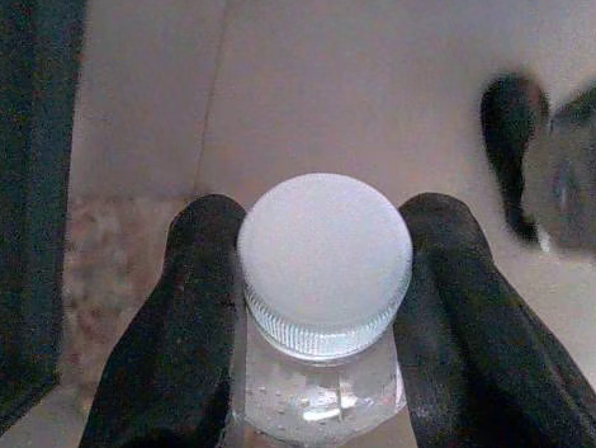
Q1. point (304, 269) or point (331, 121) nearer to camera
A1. Point (304, 269) is closest.

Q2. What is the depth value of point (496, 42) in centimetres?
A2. Around 56.5 centimetres.

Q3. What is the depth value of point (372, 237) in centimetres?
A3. Close to 8.1 centimetres.

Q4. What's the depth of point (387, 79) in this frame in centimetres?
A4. It's about 60.0 centimetres away.

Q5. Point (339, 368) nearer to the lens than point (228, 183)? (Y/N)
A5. Y

